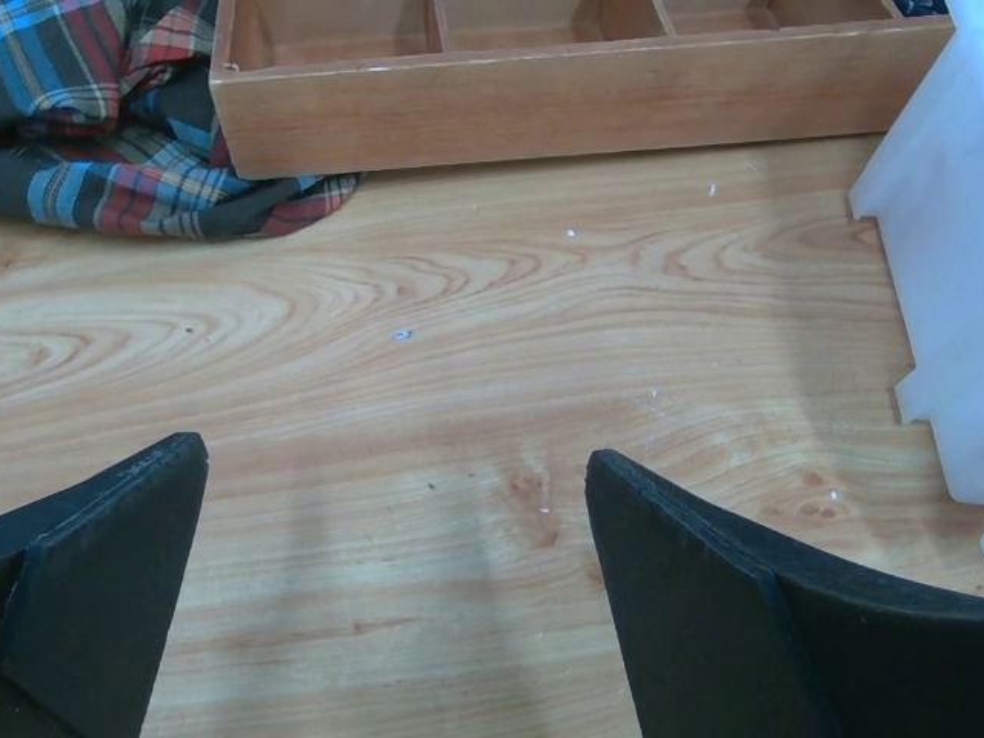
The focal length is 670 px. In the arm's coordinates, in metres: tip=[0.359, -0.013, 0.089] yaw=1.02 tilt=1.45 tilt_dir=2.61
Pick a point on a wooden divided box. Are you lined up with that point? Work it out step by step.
Wooden divided box: pixel (362, 85)
Spot straight below the gripper: (424, 561)
Error right in the picture: about -0.018 m
Error up in the picture: about 0.159 m
Picture right, in the arm's axes = (cos(yaw), sin(yaw)) = (cos(1.02), sin(1.02)) = (0.523, 0.852)
Picture up, in the arm's axes = (-sin(yaw), cos(yaw)) = (-0.852, 0.523)
Move = error right * picture right + error up * picture up = -0.018 * (0.523, 0.852) + 0.159 * (-0.852, 0.523) = (-0.145, 0.068) m
New position = tip + move = (0.359, -0.013) + (-0.145, 0.068) = (0.214, 0.055) m
Length of the move = sqrt((-0.145)^2 + 0.068^2) = 0.160 m
Lined up (within 0.02 m)? 0.160 >= 0.02, so no
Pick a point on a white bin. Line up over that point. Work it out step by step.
White bin: pixel (946, 188)
Spot straight below the gripper: (424, 561)
Error right in the picture: about 0.174 m
Error up in the picture: about 0.106 m
Picture right, in the arm's axes = (cos(yaw), sin(yaw)) = (cos(1.02), sin(1.02)) = (0.523, 0.852)
Picture up, in the arm's axes = (-sin(yaw), cos(yaw)) = (-0.852, 0.523)
Move = error right * picture right + error up * picture up = 0.174 * (0.523, 0.852) + 0.106 * (-0.852, 0.523) = (0.001, 0.204) m
New position = tip + move = (0.359, -0.013) + (0.001, 0.204) = (0.360, 0.191) m
Length of the move = sqrt(0.001^2 + 0.204^2) = 0.204 m
Lined up already (within 0.02 m)? 0.204 >= 0.02, so no
